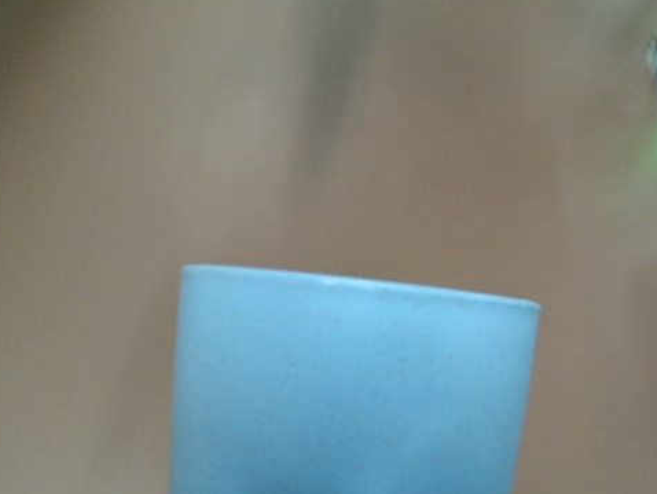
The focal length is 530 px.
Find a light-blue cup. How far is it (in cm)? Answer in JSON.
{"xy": [349, 410], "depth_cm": 8.8}
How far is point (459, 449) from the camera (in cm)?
9.5
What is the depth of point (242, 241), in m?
0.510
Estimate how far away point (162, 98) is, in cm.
56.0
